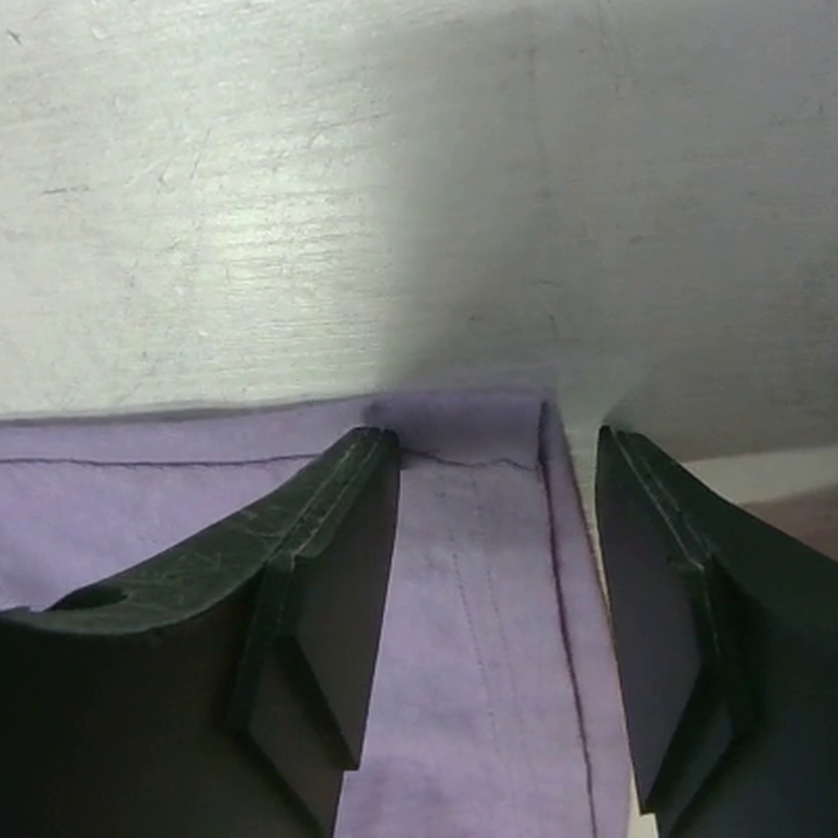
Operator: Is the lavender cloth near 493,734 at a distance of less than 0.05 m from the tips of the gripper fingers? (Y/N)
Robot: N.
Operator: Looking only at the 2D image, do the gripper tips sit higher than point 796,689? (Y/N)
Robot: Y.
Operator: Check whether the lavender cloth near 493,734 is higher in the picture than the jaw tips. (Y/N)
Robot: N.
